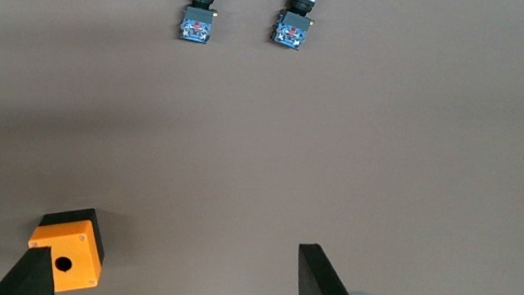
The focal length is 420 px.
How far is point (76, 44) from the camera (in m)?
0.51
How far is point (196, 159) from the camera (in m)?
0.56
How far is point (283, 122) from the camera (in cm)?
55.5
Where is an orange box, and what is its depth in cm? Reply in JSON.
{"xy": [67, 232], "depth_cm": 51.3}
